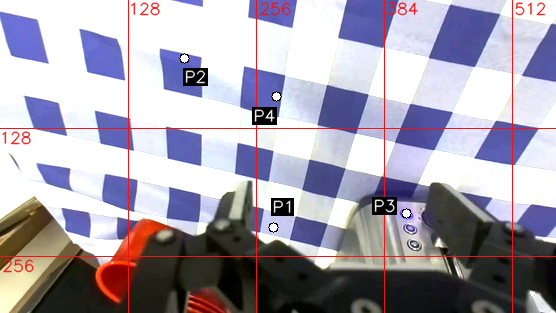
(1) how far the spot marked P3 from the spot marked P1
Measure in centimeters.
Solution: The distance is about 17.4 cm.
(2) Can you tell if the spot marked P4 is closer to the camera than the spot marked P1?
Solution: Yep
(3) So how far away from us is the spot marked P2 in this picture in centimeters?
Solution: Depth: 31.9 cm.
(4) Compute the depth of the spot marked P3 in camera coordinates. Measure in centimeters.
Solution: Roughly 33.4 cm from the viewpoint.
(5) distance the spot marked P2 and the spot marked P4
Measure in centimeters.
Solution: 9.9 cm or so.
